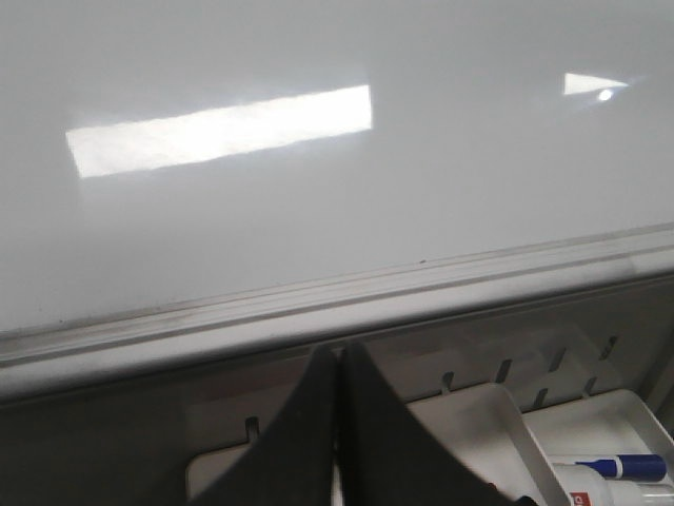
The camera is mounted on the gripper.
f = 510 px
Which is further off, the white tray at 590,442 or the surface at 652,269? the white tray at 590,442
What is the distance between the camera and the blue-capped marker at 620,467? 35.4 cm
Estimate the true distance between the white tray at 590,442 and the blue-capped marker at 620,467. 2.7 cm
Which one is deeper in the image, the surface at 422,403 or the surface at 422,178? the surface at 422,403
